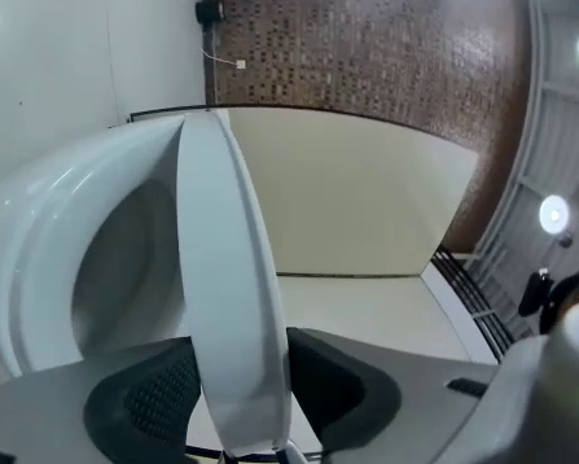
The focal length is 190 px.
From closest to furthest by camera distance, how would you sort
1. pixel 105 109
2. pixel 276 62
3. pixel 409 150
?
pixel 105 109, pixel 409 150, pixel 276 62

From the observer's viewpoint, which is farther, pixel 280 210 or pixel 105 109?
pixel 280 210

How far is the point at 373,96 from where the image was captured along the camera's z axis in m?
1.985

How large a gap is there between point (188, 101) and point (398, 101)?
2303 mm

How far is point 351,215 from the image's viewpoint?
98.8 centimetres

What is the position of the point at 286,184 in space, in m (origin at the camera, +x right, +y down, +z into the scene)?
(-0.008, -0.208, 0.855)

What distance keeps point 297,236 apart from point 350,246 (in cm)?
31.6

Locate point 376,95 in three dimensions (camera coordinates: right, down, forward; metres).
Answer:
(1.057, -1.538, 1.980)

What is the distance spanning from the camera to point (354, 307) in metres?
1.018

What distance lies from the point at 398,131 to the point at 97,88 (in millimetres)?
1194

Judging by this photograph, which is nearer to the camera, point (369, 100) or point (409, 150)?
point (409, 150)

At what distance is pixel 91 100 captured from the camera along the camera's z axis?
369 millimetres

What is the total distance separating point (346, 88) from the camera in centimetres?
190.9

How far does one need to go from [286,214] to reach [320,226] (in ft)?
0.612

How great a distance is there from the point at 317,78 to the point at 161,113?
73.77 inches

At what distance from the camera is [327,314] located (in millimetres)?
958

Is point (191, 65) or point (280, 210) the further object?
point (191, 65)

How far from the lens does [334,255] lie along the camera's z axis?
1123 millimetres

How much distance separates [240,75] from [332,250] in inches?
77.07

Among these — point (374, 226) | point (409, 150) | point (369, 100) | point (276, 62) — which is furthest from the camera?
point (369, 100)

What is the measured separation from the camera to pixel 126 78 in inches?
20.82

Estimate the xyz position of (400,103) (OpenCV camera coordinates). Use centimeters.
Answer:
(140.1, -151.5, 205.3)

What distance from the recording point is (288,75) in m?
1.763
